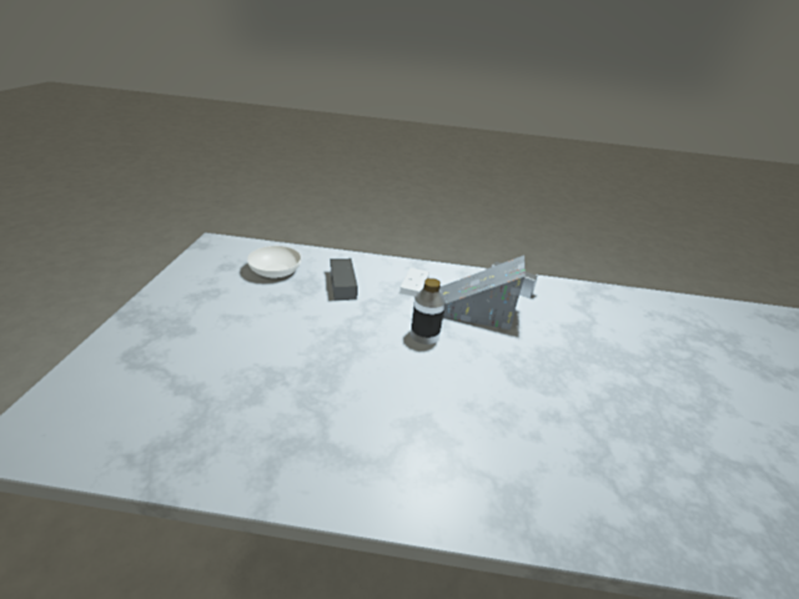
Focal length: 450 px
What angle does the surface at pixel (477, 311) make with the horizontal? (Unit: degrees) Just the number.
90
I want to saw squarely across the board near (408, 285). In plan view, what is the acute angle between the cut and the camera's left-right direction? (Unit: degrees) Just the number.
12
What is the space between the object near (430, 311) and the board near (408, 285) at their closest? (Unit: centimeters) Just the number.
9.6
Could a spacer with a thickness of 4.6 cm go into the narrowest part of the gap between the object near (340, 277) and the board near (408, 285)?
yes
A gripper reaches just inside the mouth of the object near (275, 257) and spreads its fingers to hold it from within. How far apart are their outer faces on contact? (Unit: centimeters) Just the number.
11.0
